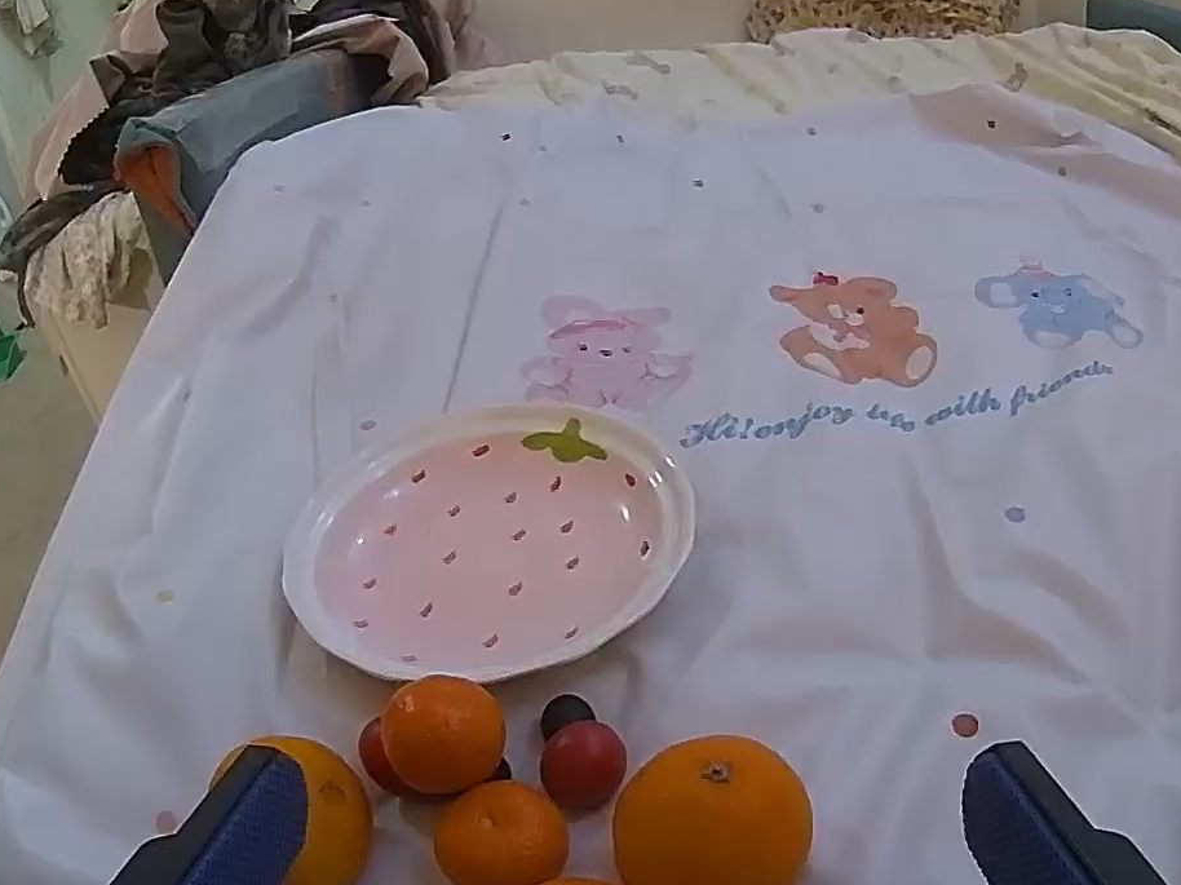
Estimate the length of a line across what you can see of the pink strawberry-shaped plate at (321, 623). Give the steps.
Real size ≈ 19.8 cm
Edges: (286, 599), (690, 489)
Size in pixels = √((690 − 286)² + (599 − 489)²) = 419 px
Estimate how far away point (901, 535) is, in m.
0.359
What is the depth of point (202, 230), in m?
0.569
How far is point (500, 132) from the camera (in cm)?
84.8
